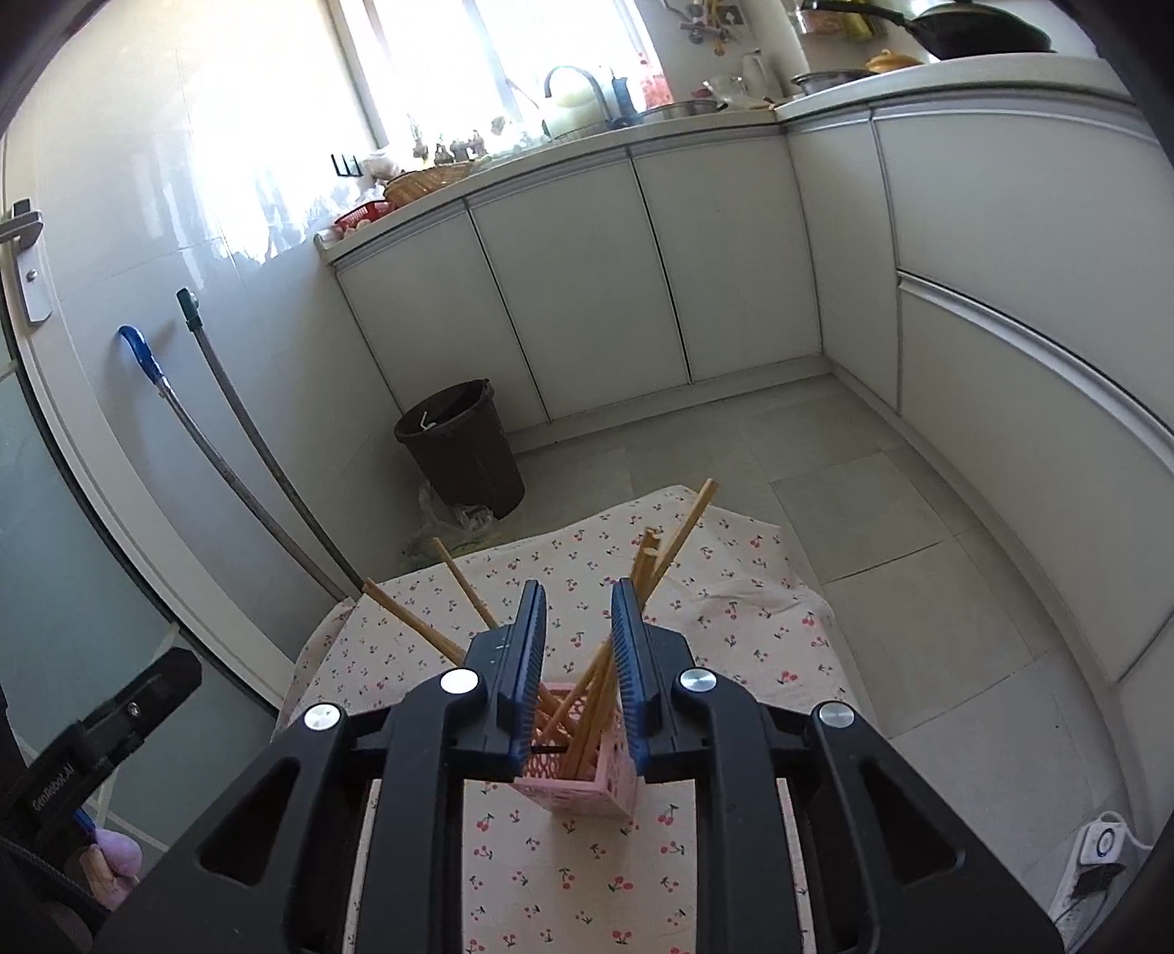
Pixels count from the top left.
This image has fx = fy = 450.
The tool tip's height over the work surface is twenty-six centimetres.
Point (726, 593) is zero centimetres above the work surface.
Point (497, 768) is twenty-nine centimetres above the work surface.
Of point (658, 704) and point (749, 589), point (658, 704) is higher.
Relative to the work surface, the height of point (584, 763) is seven centimetres.
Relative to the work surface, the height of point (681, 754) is twenty-eight centimetres.
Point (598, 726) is ten centimetres above the work surface.
